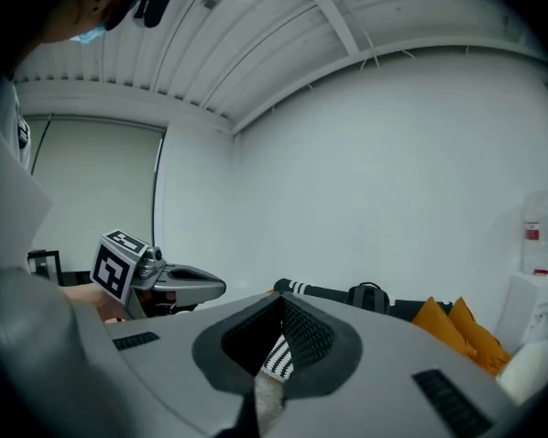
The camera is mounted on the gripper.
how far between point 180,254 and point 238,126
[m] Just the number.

1.85

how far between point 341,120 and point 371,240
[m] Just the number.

1.02

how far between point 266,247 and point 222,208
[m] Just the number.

0.80

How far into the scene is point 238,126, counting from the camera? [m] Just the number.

1.78

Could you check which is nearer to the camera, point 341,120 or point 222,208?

point 341,120

